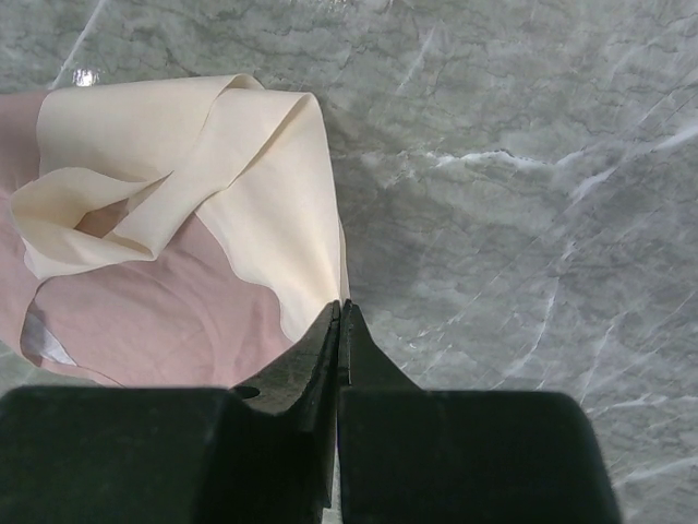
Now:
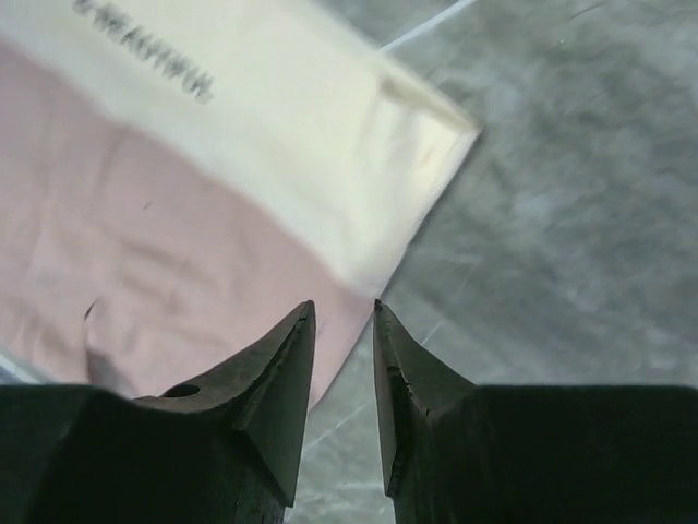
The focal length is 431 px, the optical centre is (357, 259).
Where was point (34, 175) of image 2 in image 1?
out of view
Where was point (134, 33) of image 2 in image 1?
out of view
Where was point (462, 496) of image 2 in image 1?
on the gripper
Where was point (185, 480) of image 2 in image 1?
on the gripper
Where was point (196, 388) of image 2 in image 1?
on the gripper
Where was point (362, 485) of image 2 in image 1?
hidden
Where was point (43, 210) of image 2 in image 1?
out of view
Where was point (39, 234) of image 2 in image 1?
out of view
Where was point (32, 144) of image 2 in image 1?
out of view
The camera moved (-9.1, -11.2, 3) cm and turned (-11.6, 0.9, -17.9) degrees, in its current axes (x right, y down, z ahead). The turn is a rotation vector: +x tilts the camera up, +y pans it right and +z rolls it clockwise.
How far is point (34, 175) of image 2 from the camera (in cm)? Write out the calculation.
In image 1: out of view, so can't triangulate
Depth by eye ≈ 21.1 cm
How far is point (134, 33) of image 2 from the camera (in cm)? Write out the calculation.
In image 1: out of view, so can't triangulate
Depth by eye ≈ 15.7 cm
